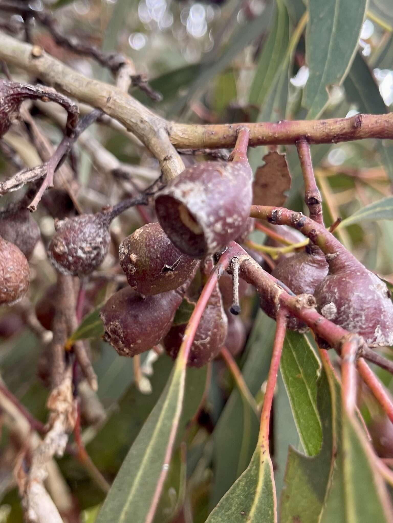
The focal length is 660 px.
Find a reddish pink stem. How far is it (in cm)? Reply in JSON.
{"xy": [272, 377], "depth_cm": 10.8}
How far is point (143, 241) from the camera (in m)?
0.11
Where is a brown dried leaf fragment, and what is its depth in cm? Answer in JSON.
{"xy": [271, 180], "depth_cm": 15.0}
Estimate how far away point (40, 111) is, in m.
0.19
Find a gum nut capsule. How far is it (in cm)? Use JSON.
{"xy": [206, 206], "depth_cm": 9.7}
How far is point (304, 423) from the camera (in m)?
0.12
